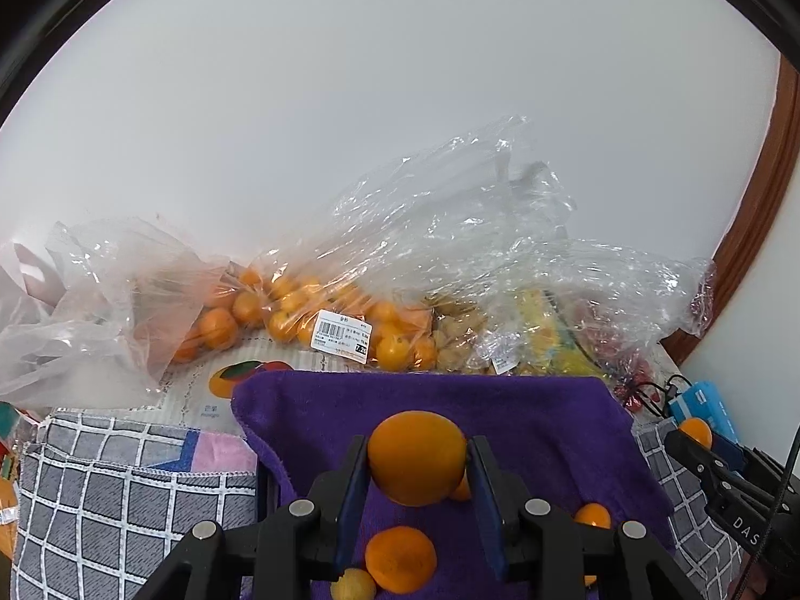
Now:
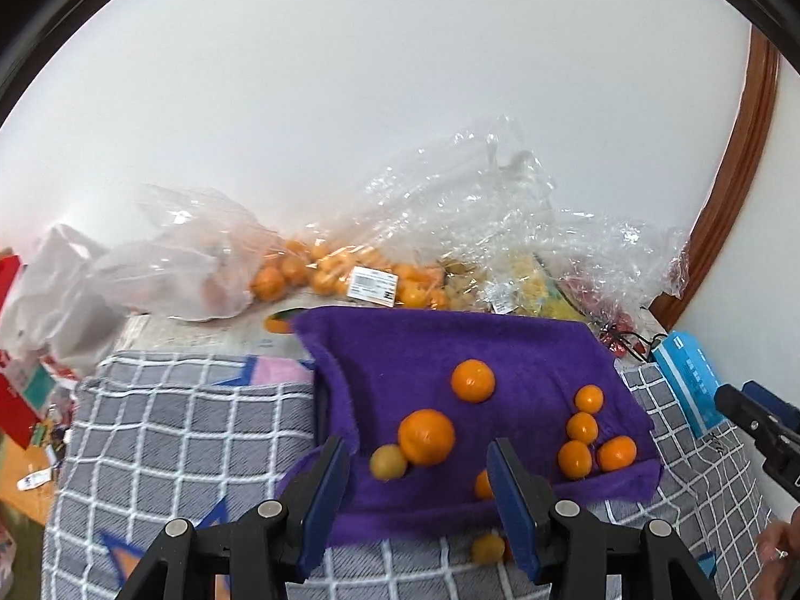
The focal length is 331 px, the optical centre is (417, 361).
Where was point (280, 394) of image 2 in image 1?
[223, 487]
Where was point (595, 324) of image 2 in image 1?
[610, 376]
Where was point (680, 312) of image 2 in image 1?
[693, 346]
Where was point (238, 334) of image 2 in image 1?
[179, 397]
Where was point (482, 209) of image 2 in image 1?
[484, 236]
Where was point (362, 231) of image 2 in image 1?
[329, 264]
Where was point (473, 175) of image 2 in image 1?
[474, 193]
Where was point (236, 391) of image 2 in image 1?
[174, 478]
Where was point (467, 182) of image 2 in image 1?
[466, 202]
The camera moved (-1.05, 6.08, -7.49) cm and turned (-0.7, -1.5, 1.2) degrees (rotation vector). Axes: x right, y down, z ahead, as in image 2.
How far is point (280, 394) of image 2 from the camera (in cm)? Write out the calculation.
In image 1: (223, 487)
Lens distortion: too large to triangulate
Depth by eye ≈ 27.5 cm
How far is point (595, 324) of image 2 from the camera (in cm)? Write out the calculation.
In image 1: (610, 376)
Lens distortion: too large to triangulate
Depth by eye ≈ 41.5 cm
